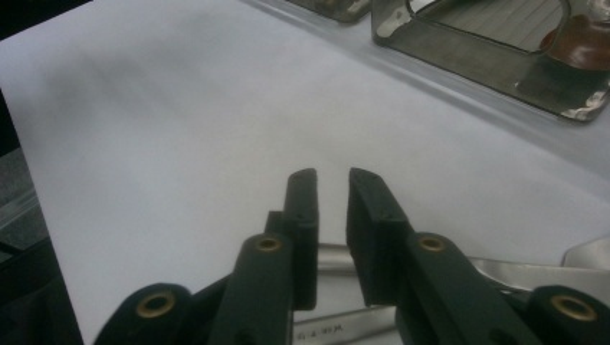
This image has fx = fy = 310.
- Looking at this photo, what's the depth of point (x=394, y=150)?
- ~17.9 centimetres
- Give me the range from the camera to point (x=439, y=42).
- ~19.6 centimetres
- Camera-wise, point (x=584, y=52) or point (x=239, y=134), which is closer?
- point (x=584, y=52)
- Is it more than 14 centimetres from the camera to point (x=157, y=210)?
- yes
- Where along the depth axis is point (x=174, y=88), counting from the camera?
- ~25.0 centimetres
- Please tell me the depth of point (x=268, y=32) as seen from the camera.
- ~27.4 centimetres
- what is distance between point (x=239, y=134) and point (x=174, y=88)
- ~8.6 centimetres
